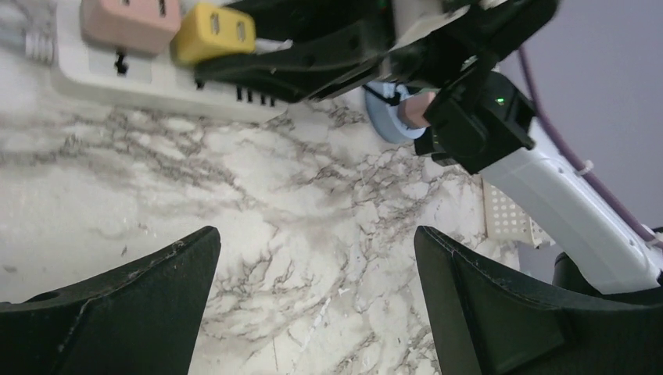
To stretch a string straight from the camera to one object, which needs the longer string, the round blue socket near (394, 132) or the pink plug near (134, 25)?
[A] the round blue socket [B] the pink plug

A

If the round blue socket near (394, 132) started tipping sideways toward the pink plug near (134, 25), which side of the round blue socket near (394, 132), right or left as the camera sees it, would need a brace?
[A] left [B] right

A

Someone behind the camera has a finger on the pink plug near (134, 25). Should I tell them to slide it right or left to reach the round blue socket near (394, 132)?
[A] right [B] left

A

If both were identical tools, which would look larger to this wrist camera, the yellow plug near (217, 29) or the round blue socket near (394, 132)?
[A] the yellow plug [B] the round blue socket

A

